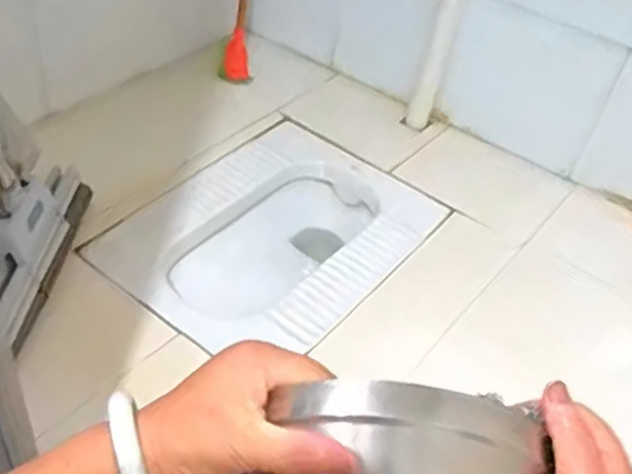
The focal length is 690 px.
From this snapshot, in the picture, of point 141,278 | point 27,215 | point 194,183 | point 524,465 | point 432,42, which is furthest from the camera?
point 432,42

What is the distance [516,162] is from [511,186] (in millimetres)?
102

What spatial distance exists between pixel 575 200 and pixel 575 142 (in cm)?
11.6

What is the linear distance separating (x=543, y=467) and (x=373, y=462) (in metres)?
0.091

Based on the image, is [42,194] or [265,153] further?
[265,153]

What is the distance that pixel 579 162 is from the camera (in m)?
1.426

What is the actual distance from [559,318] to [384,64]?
691 millimetres

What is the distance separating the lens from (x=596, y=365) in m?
1.137

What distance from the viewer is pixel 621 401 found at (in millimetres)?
1093

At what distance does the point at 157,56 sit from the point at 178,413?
127.1 cm

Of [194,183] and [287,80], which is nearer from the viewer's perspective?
[194,183]

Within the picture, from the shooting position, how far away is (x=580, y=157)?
55.86 inches

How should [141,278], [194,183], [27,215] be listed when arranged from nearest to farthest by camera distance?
[27,215]
[141,278]
[194,183]

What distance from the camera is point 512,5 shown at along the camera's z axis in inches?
52.42

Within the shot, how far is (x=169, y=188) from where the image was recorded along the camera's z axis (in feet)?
4.154

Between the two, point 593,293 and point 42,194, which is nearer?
point 42,194

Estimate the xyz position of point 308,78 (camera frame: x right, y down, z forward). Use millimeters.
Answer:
(-18, -360, 1573)

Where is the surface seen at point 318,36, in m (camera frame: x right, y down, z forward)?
(0.005, -0.451, 1.562)

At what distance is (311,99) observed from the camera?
1541mm

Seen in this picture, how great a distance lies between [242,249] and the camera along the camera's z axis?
138.0cm

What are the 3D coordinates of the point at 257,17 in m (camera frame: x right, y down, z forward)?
(-0.134, -0.495, 1.559)

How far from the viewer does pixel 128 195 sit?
1.234 metres

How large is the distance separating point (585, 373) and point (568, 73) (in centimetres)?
57.8
